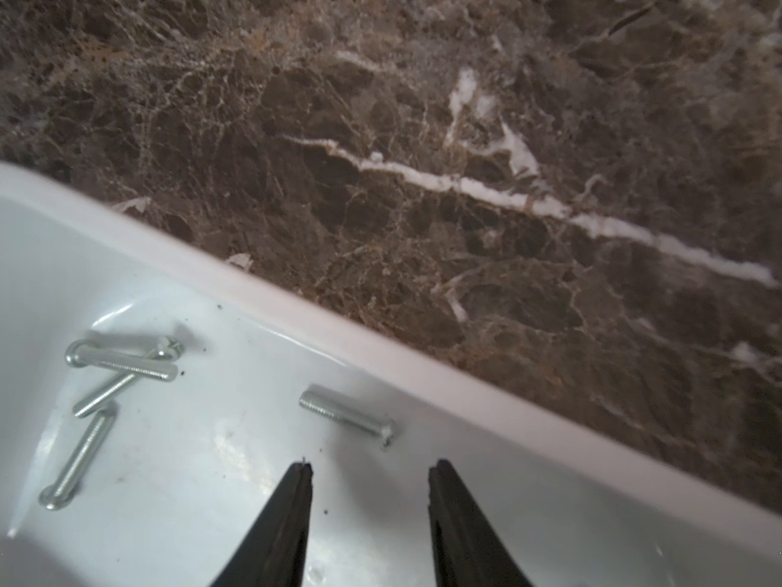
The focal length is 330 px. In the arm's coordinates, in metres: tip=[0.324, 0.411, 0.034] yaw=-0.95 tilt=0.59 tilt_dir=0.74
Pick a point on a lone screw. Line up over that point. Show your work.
Lone screw: pixel (349, 415)
Spot straight below the gripper: (370, 462)
Gap right in the image ≈ -0.007 m
Gap up in the image ≈ 0.014 m
Image right, in the arm's axes = (cos(yaw), sin(yaw)) = (cos(-0.95), sin(-0.95)) = (0.582, -0.813)
Image up, in the arm's axes = (-sin(yaw), cos(yaw)) = (0.813, 0.582)
Move = gap right × image right + gap up × image up = -0.007 × (0.582, -0.813) + 0.014 × (0.813, 0.582) = (0.007, 0.014) m
Target = tip + move = (0.324, 0.411) + (0.007, 0.014) = (0.331, 0.425) m
Distance to move = √(0.007² + 0.014²) = 0.016 m
Lined up before the move (within 0.02 m)? 0.016 < 0.02, so yes
